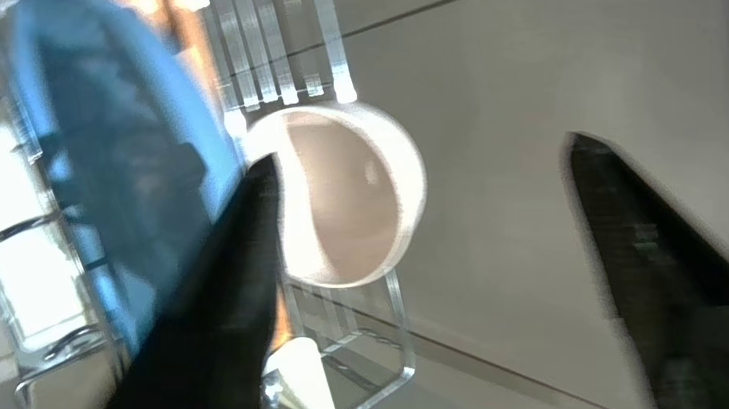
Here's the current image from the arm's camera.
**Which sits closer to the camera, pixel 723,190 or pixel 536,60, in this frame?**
Pixel 723,190

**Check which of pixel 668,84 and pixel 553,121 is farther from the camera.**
Pixel 553,121

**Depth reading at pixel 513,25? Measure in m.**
Roughly 0.346 meters

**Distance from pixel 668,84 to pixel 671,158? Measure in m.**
Roughly 0.043 meters

